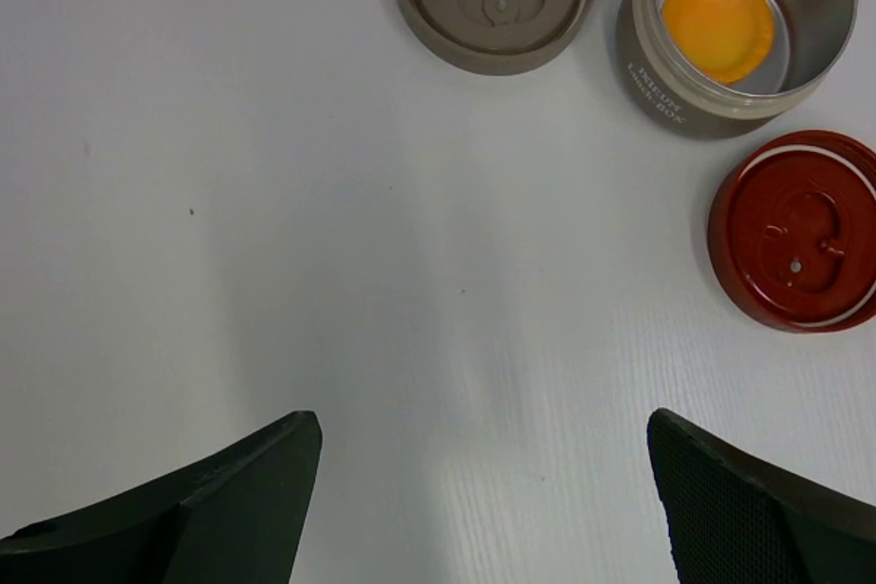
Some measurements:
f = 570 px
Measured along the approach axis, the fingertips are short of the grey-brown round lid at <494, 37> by 26 cm.
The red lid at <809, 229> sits 29 cm from the gripper's fingertips.
